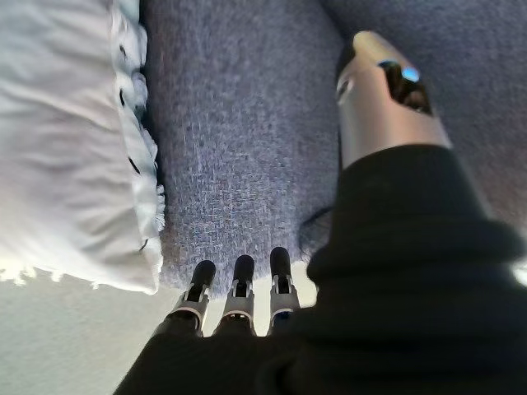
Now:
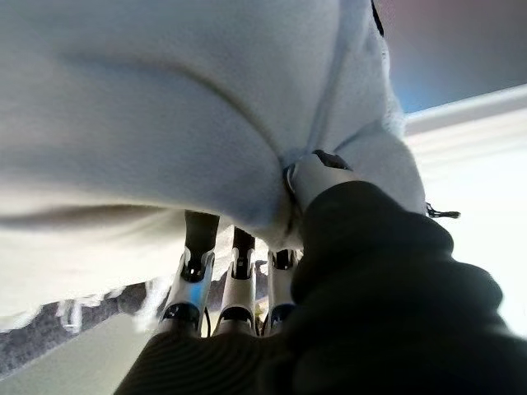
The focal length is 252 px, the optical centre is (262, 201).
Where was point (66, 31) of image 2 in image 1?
out of view
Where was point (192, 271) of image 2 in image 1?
moved
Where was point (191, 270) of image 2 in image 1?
moved
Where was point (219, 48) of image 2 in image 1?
out of view
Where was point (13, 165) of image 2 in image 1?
out of view
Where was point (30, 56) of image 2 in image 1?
out of view
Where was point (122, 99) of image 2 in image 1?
out of view
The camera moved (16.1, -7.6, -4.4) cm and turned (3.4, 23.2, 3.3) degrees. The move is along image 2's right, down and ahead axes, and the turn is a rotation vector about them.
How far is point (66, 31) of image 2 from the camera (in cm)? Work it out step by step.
Match in image 1: out of view, so can't triangulate
Estimated depth: about 6.2 cm
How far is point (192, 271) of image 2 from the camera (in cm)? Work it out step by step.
Match in image 1: it moved, so can't triangulate
Estimated depth: about 11.0 cm
